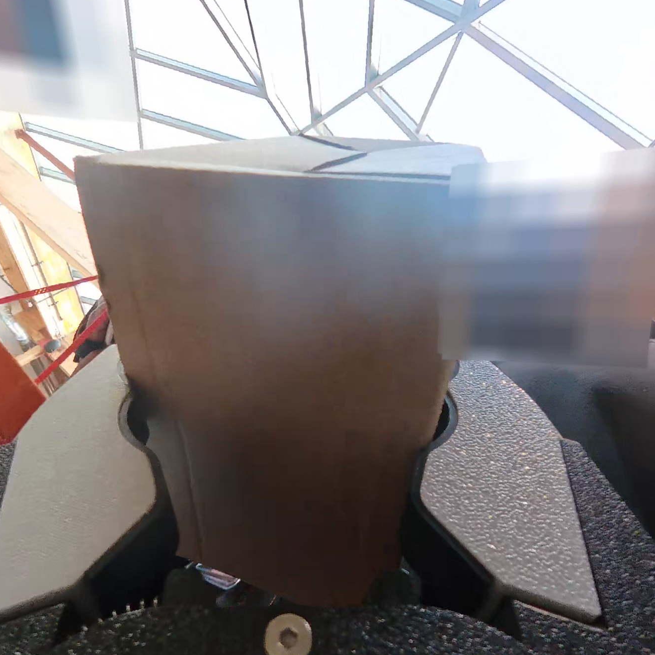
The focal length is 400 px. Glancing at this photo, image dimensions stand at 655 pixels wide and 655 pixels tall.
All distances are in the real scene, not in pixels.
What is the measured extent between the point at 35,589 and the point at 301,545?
0.232 feet

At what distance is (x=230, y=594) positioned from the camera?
0.22 meters

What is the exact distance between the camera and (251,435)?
0.09m

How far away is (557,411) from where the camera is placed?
0.819ft

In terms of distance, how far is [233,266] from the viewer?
3.06 inches

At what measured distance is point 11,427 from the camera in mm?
213

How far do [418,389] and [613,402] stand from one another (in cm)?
21.4

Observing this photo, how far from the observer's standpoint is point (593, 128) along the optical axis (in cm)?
275.6

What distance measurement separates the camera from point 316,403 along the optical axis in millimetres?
87

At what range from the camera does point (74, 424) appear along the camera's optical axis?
0.08 metres

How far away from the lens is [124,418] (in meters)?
0.09

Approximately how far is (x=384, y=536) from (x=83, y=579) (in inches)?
2.82

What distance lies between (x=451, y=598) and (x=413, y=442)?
30 millimetres

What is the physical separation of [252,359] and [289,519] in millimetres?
50

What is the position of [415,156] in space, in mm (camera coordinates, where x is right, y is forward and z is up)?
(18, 93, 36)

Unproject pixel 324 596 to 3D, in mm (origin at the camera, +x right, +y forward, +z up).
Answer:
(-1, 114, -82)

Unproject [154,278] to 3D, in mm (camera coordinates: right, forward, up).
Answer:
(-37, 82, 10)
